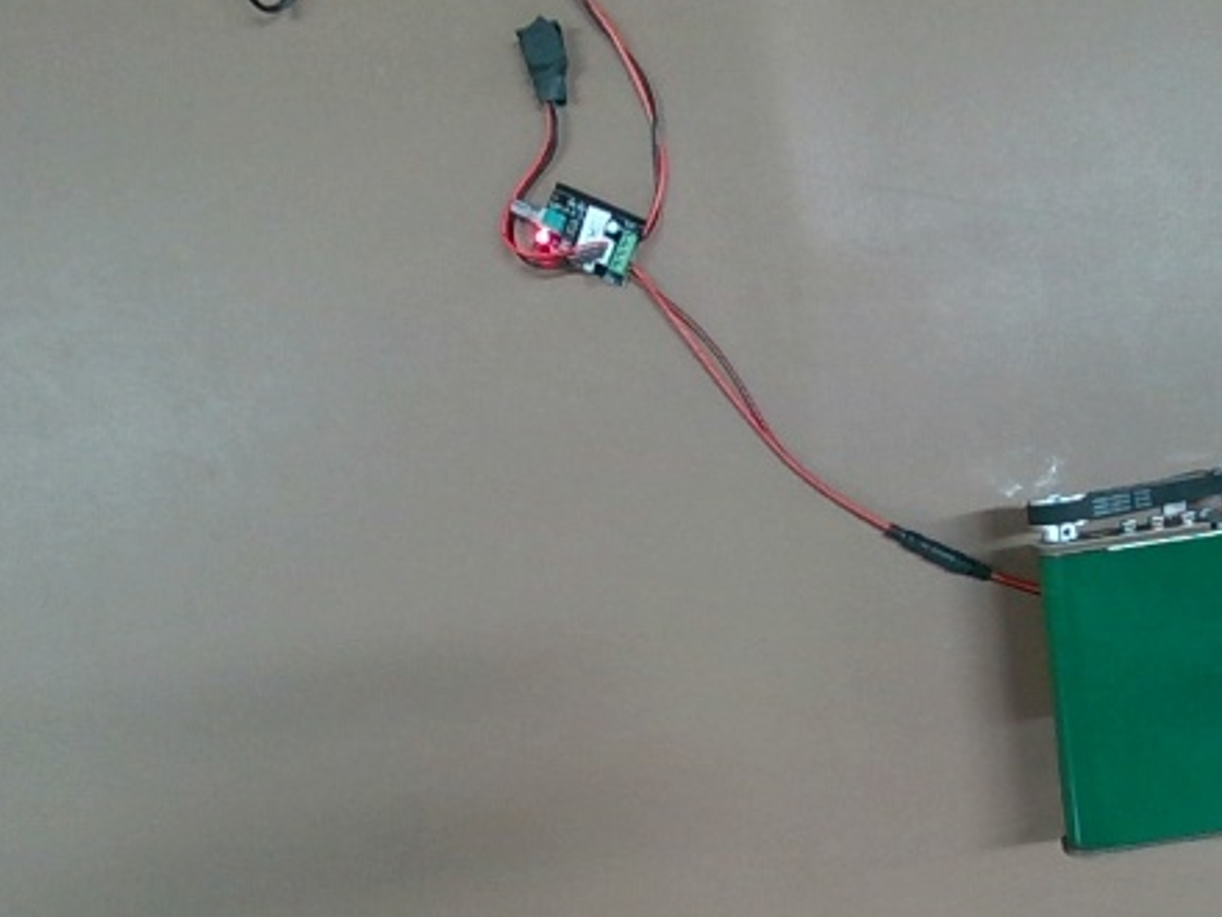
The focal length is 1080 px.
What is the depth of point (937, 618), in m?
0.583
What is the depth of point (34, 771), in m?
0.588
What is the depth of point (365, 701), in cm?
58.5
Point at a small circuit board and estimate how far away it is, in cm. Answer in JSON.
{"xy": [604, 237], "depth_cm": 54.0}
